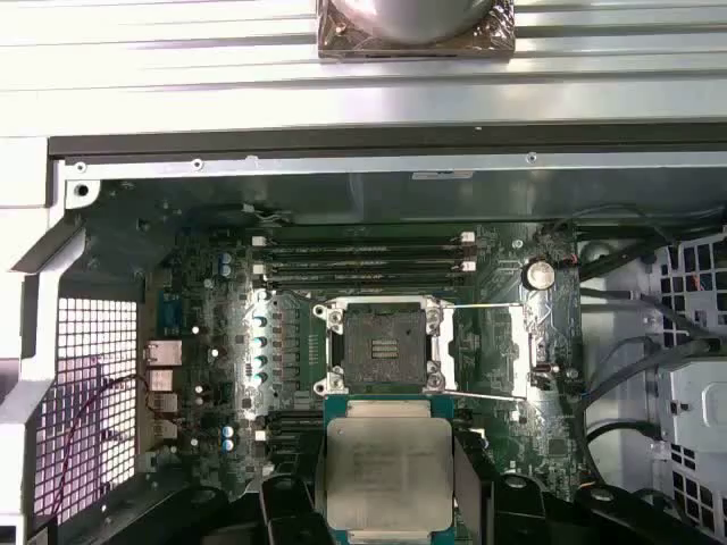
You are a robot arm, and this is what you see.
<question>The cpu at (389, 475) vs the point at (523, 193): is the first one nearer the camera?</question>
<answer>yep</answer>
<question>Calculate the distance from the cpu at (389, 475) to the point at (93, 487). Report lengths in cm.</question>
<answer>18.8</answer>
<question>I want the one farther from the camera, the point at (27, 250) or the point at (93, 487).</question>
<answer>point at (93, 487)</answer>
